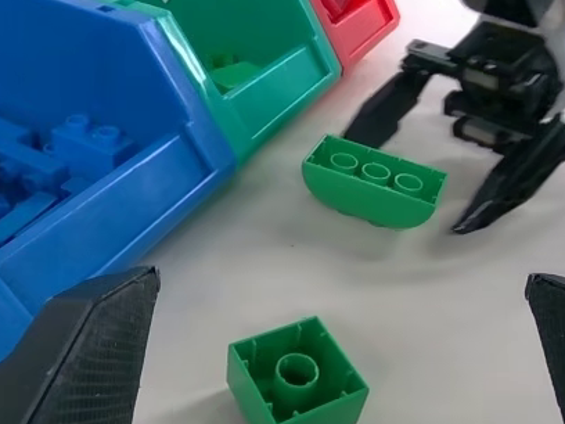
Input: Is pixel 485,287 nearer than 10 centimetres to the camera or not? Return a boolean.
Output: False
Input: Going by depth from the camera, is pixel 486,279 the nearer one relative to pixel 87,378? Return a boolean.
Output: False
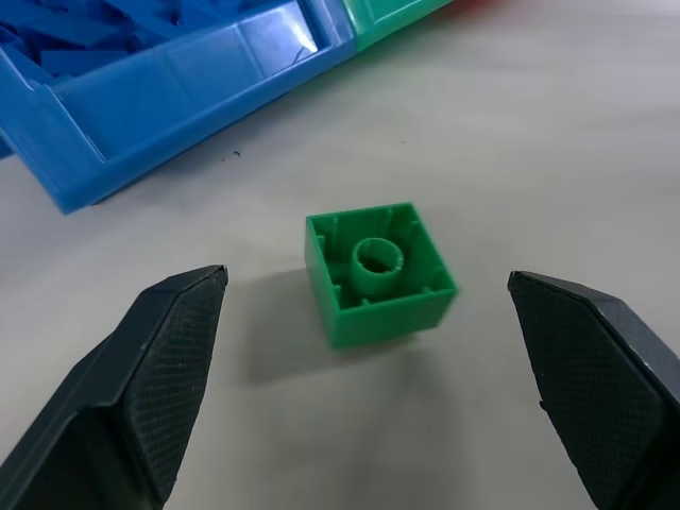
Input: Is pixel 537,290 nearer than 20 centimetres to the camera or not? Return a boolean.
Output: True
Input: Going by depth from the camera, is pixel 274,299 the nearer one relative to pixel 294,157? Return a boolean.
Output: True
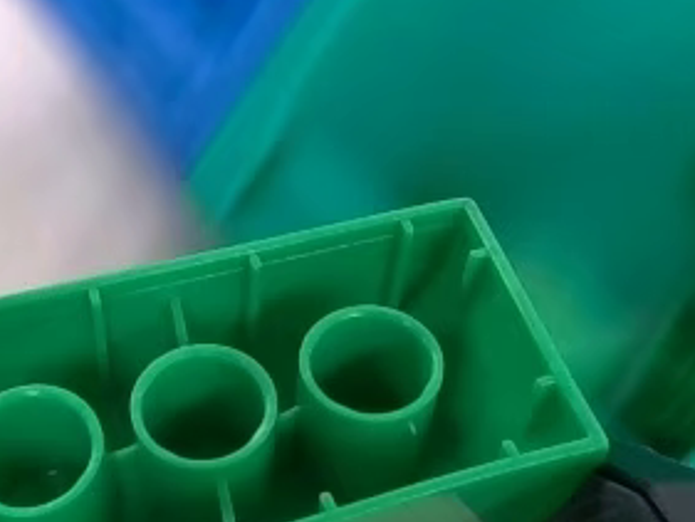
Input: Is pixel 530,510 nearer than 6 centimetres to the camera or not? Return a boolean.
Output: False
